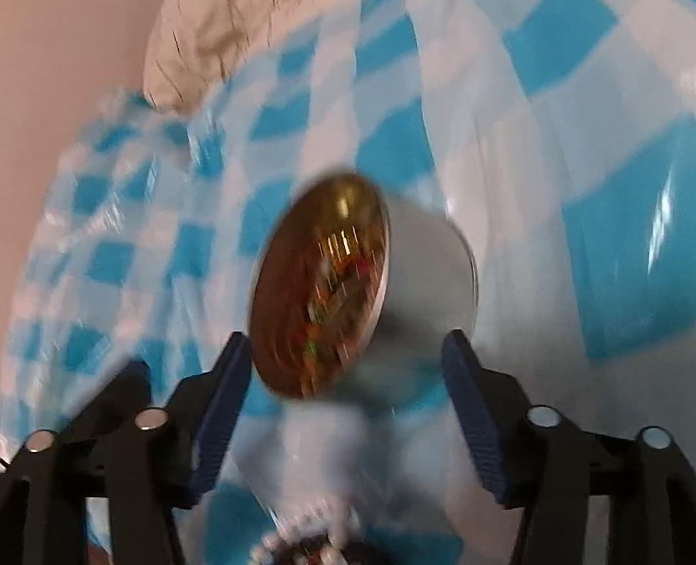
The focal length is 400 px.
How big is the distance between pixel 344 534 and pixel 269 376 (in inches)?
3.05

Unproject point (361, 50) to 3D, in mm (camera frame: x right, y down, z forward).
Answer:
(11, -187, 287)

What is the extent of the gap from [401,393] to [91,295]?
40.1 centimetres

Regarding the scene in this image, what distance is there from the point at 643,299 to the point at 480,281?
0.222ft

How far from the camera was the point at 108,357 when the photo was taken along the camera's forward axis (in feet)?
1.24

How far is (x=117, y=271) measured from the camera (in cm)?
41.2

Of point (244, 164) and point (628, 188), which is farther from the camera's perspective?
point (244, 164)

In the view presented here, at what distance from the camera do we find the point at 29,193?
64.6cm

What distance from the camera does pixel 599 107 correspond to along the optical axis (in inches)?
4.33

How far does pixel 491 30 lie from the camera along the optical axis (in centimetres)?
17.2

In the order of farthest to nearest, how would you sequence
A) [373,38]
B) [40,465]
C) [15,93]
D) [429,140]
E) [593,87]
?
[15,93] > [373,38] > [429,140] > [593,87] > [40,465]

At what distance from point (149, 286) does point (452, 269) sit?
14.50 inches

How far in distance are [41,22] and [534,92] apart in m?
1.13

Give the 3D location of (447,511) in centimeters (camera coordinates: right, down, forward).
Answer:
(3.6, 8.5, 12.7)

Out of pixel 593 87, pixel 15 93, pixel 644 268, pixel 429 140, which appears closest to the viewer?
pixel 644 268

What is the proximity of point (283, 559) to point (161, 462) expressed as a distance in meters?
0.14

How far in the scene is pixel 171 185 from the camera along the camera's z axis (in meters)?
0.44

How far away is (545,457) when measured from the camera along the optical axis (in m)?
0.07

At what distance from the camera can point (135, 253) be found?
1.384 feet

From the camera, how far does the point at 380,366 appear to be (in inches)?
5.24

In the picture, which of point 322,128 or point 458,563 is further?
point 322,128

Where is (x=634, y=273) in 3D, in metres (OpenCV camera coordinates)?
(0.080, -0.001, 0.092)
